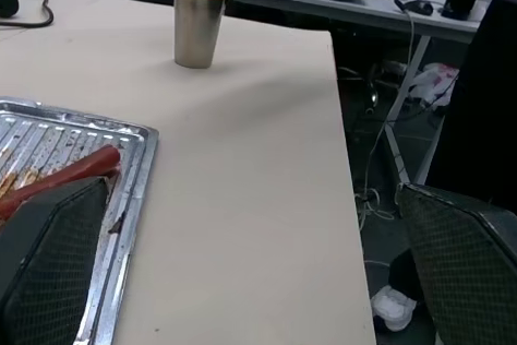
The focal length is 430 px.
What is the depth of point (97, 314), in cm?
19.5
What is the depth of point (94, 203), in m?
0.091
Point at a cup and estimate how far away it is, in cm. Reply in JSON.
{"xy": [197, 13], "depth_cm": 48.0}
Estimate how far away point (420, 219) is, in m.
0.093
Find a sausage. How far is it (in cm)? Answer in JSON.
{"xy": [104, 161], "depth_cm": 27.6}
